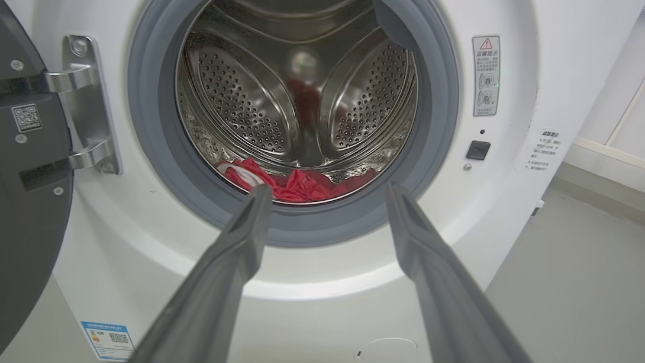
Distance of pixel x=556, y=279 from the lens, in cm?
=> 82.1 centimeters
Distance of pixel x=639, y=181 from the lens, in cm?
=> 127.3 centimeters
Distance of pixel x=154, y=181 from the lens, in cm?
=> 33.7 centimeters
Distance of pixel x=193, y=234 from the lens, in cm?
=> 37.7 centimeters
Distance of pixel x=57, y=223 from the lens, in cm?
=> 27.9 centimeters
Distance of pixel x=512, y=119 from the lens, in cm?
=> 29.8 centimeters
